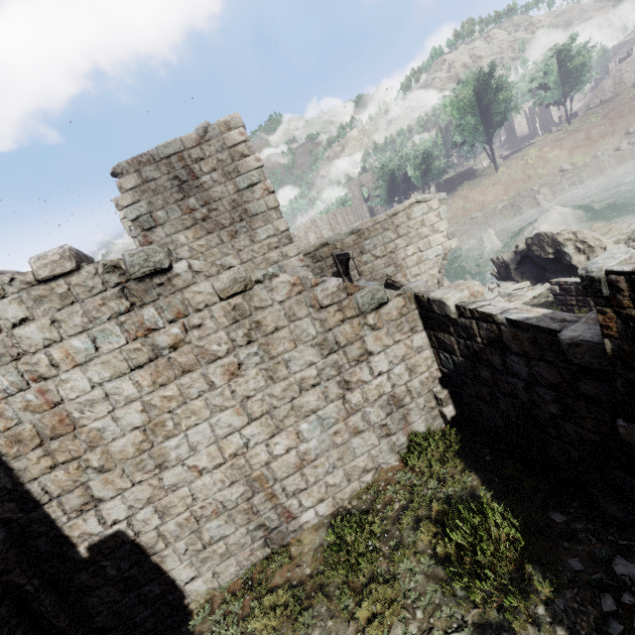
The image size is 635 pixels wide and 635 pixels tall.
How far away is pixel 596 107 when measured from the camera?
43094 mm

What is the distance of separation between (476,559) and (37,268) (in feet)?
25.8

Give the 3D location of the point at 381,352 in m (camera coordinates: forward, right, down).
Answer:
(6.89, 1.39, 0.76)

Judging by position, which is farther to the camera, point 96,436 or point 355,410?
point 355,410

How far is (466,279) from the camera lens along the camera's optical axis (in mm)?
25438

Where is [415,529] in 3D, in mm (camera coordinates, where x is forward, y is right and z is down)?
(5598, 1723, 3735)

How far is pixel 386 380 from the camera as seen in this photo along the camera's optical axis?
6992mm

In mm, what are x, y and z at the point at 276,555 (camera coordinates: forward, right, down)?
(6516, -845, 4877)

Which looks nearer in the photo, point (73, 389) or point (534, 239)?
point (73, 389)

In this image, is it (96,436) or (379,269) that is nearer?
(96,436)

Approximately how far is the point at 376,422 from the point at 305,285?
3411 mm

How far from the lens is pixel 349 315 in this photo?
21.6 feet

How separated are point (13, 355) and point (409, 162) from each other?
48.4m

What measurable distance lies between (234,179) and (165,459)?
813cm

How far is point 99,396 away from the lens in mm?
5473

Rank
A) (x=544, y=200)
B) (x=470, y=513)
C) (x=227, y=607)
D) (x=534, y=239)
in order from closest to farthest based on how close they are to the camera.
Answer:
(x=470, y=513)
(x=227, y=607)
(x=534, y=239)
(x=544, y=200)

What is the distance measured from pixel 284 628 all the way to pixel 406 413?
438 centimetres

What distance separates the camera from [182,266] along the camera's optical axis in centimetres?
562

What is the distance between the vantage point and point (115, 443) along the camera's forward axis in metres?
5.61

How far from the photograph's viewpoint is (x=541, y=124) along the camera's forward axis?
189 feet

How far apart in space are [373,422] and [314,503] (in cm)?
213

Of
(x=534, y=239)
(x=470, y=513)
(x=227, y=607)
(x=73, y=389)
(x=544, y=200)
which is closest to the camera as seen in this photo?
(x=470, y=513)

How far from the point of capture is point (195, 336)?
5.79 m
